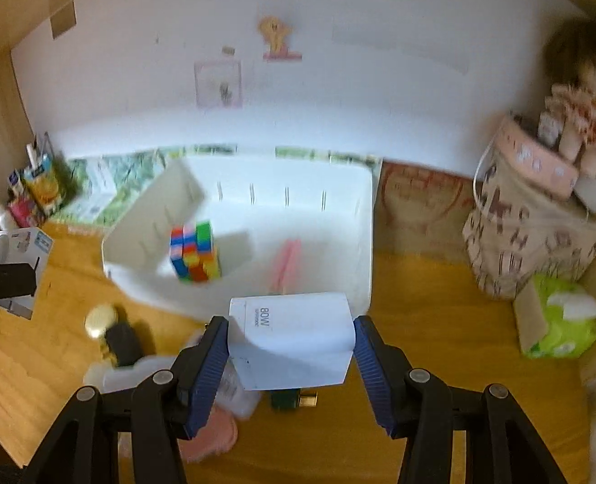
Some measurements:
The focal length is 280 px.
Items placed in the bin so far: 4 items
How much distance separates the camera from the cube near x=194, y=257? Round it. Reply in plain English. The cube near x=194, y=257 sits about 12 inches away.
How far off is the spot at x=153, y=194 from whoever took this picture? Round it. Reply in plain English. I'd estimate 15 inches.
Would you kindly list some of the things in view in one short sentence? There is a white bin, a colourful puzzle cube, a white box in a black gripper, a green tissue pack and a doll on a wooden table.
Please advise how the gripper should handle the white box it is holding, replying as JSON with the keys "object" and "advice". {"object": "white box", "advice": "Hold it by opposite sides with a gentle, steady grip so it is not crushed, and lower it slowly before letting go."}
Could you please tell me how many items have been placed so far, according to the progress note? 4 items
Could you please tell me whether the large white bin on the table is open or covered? Open at the top
